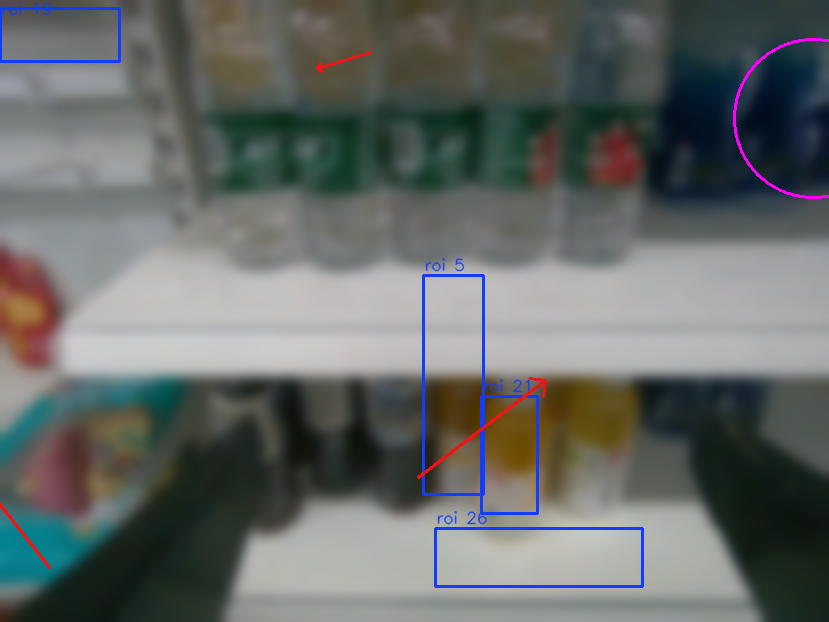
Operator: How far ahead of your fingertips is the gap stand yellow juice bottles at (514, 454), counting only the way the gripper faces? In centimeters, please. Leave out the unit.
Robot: 27.0
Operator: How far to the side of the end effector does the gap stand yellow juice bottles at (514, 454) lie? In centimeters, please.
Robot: right 7.4
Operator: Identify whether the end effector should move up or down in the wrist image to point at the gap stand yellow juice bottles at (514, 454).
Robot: down
